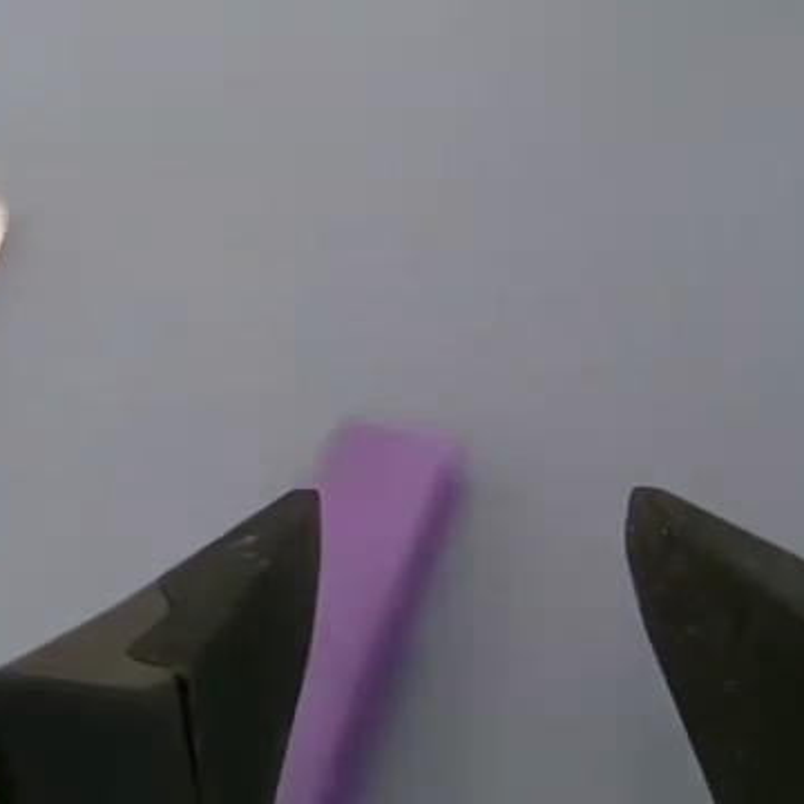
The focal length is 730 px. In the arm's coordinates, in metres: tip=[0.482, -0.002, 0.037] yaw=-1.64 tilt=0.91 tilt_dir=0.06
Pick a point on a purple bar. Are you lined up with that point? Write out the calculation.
Purple bar: at (367, 575)
Going straight down, the gripper lands at: (491, 601)
Error right in the image: about -0.022 m
Error up in the image: about 0.004 m
Image right, in the arm's axes = (cos(yaw), sin(yaw)) = (cos(-1.64), sin(-1.64)) = (-0.069, -0.998)
Image up, in the arm's axes = (-sin(yaw), cos(yaw)) = (0.998, -0.069)
Move = error right * image right + error up * image up = -0.022 * (-0.069, -0.998) + 0.004 * (0.998, -0.069) = (0.006, 0.022) m
Target = tip + move = (0.482, -0.002) + (0.006, 0.022) = (0.488, 0.020) m
Length of the move = sqrt(0.006^2 + 0.022^2) = 0.023 m
Lined up (within 0.02 m)? 0.023 >= 0.02, so no
